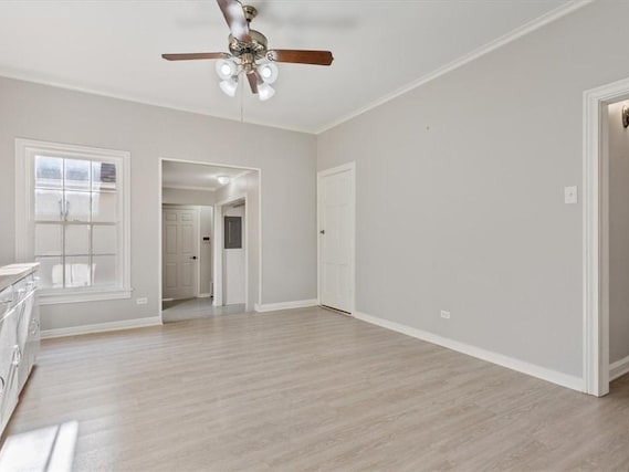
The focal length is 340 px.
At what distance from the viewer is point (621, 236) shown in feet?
9.34

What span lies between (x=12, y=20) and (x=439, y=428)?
441 cm

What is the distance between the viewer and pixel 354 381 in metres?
2.66

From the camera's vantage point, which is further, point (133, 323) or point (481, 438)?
point (133, 323)

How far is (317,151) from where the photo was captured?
5636 millimetres

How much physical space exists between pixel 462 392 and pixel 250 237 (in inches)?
152

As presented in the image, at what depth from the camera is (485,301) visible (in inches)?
123

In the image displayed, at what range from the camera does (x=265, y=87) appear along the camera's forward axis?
293 cm

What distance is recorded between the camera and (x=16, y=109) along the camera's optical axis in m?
3.70

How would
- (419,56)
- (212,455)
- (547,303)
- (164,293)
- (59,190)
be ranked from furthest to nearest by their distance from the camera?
(164,293) → (59,190) → (419,56) → (547,303) → (212,455)

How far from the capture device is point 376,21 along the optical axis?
9.07 feet

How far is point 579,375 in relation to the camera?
2.47 metres

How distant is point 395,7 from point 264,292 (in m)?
3.95

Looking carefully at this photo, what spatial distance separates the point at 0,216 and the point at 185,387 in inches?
115

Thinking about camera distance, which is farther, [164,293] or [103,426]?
[164,293]

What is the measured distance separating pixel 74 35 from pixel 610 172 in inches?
185

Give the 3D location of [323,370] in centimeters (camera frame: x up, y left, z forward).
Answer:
(-115, -8, 289)

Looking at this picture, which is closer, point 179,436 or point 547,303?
point 179,436

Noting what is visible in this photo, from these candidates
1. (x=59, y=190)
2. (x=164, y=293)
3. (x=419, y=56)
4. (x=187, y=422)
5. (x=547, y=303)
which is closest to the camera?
(x=187, y=422)

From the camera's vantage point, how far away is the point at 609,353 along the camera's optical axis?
2.69m

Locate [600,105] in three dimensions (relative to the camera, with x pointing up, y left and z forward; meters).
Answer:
(0.93, -2.04, 2.39)

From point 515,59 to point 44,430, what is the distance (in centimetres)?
436

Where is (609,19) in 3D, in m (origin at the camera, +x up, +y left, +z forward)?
(1.50, -2.05, 2.32)
